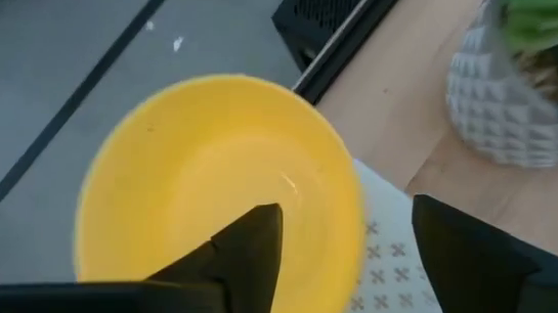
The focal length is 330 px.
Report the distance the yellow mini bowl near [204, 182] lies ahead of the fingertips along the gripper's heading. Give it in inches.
2.2 inches
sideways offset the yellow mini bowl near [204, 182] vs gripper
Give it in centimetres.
6.7 centimetres to the left
